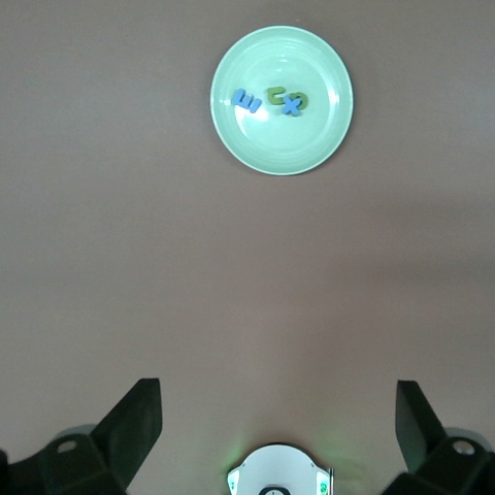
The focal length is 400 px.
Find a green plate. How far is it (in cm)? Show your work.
Pixel: (281, 90)
Opposite edges: (230, 48), (334, 152)
Apparent span = √((334 − 230)² + (152 − 48)²) = 147 px
Actual span ≈ 20.1 cm
Depth = focal length × actual span ÷ apparent span = 400 × 20.1 ÷ 147 = 54.7 cm
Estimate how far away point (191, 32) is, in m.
0.56
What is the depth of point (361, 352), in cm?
68.4
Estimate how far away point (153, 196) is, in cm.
61.8
